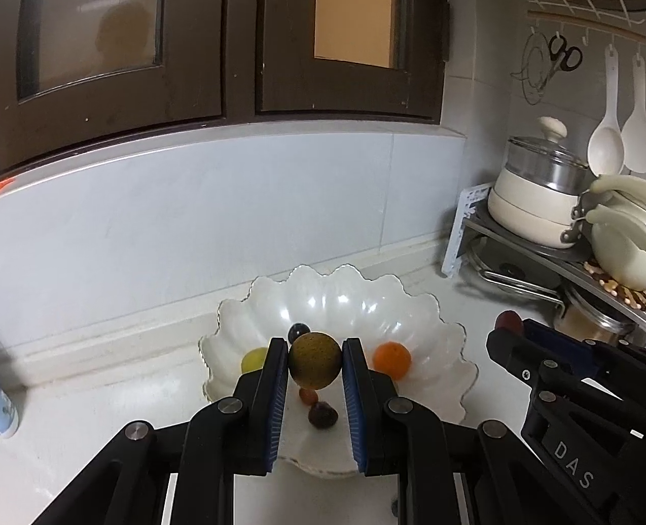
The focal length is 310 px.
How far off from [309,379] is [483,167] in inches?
23.77

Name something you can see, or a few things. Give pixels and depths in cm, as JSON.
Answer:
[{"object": "pale table", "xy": [114, 410], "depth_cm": 27.1}, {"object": "round brownish-green fruit", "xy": [315, 360], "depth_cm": 11.5}, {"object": "orange fruit", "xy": [392, 358], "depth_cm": 32.8}, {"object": "white scalloped bowl", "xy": [419, 308], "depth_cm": 37.9}]

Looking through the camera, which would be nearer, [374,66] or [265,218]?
[265,218]

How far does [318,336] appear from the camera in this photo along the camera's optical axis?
0.396ft

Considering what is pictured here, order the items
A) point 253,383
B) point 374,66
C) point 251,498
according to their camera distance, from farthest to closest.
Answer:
point 374,66
point 251,498
point 253,383

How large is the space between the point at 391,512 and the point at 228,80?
0.495m

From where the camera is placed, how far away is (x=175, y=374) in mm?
332

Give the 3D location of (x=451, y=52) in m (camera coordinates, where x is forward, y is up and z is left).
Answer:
(0.446, 0.388, -0.239)

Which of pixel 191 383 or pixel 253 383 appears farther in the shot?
pixel 191 383

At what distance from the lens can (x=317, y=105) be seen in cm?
39.8

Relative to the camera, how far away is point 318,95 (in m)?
0.392

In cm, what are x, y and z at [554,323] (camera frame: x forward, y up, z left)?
(41.6, -10.1, -39.4)

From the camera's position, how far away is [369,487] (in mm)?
233

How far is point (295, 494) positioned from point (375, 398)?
0.227 m

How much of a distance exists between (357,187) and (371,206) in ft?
0.143

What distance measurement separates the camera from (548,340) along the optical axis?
130 millimetres

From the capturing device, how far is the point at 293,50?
34.1 cm

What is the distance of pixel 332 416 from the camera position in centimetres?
27.7
